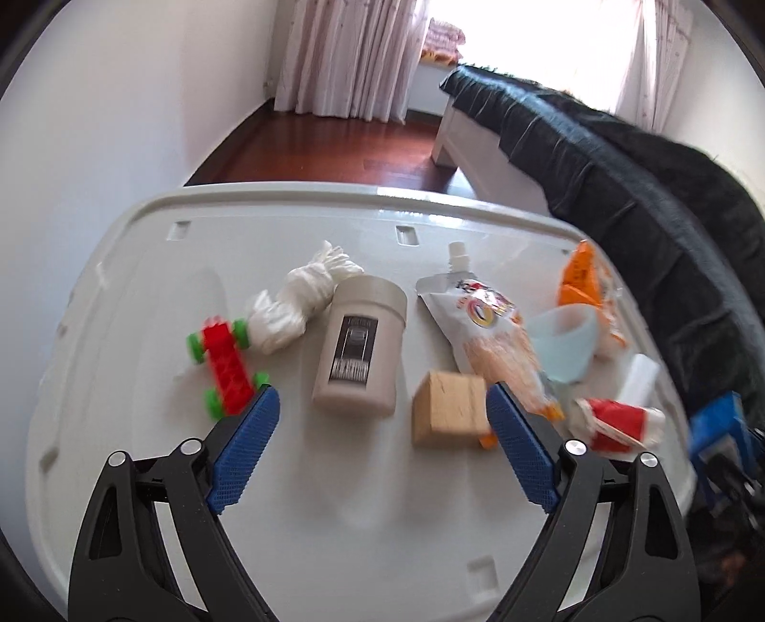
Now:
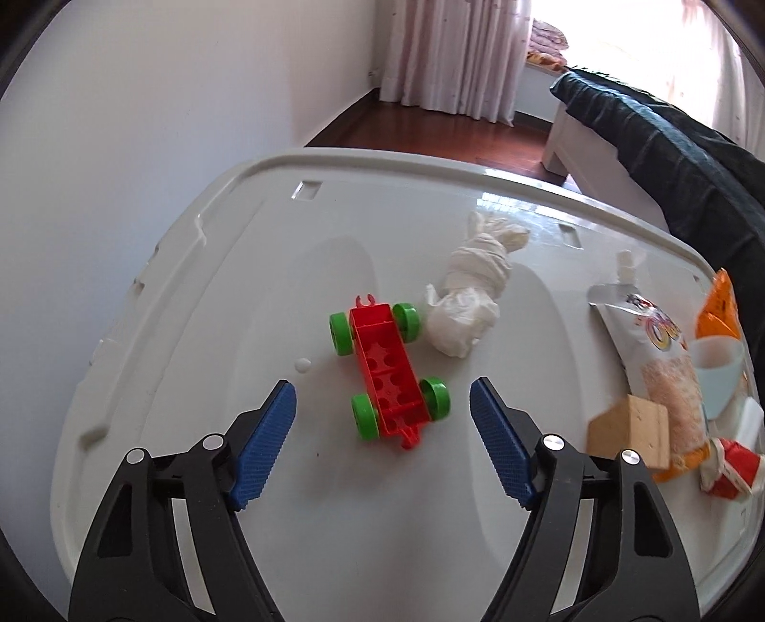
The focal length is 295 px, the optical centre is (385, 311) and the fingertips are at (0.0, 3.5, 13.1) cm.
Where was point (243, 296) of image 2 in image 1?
[135, 329]
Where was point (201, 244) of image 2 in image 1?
[103, 289]
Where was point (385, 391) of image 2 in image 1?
[229, 388]
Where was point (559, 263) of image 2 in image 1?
[391, 262]
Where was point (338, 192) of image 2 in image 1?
[205, 229]
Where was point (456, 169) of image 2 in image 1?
[311, 191]
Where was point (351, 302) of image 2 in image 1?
[203, 323]
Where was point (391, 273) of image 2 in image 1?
[237, 295]
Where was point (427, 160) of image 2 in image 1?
[287, 186]
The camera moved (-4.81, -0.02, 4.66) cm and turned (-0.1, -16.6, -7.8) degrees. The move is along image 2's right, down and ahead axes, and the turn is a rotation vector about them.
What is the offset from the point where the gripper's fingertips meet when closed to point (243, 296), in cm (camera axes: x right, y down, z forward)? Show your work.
Match in image 1: (135, 329)
Lens distortion: too large to triangulate
Depth ≈ 15.6 cm
Right of the camera ≈ -8.2 cm
Down from the camera ≈ -0.8 cm
Offset = (right, down, depth) - fingertips = (-8.2, -0.8, 15.6) - (0.0, 3.5, 13.1) = (-8.2, -4.3, 2.5) cm
Between the fingers? no
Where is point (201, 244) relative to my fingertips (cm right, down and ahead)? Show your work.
Match in image 1: (103, 289)
Lens distortion: too large to triangulate
Depth ≈ 17.9 cm
Right of the camera ≈ -13.3 cm
Down from the camera ≈ -4.8 cm
Offset = (right, down, depth) - fingertips = (-13.3, -4.8, 17.9) - (0.0, 3.5, 13.1) = (-13.3, -8.3, 4.8) cm
Between the fingers? no
